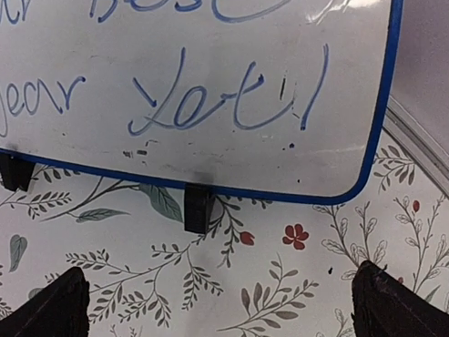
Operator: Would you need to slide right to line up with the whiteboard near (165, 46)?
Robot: no
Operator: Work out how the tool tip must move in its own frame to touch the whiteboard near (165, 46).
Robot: left: 2.6 cm, up: 5.9 cm and forward: 9.1 cm
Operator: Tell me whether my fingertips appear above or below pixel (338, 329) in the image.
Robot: above
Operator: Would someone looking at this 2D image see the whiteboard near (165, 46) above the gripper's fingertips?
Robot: yes
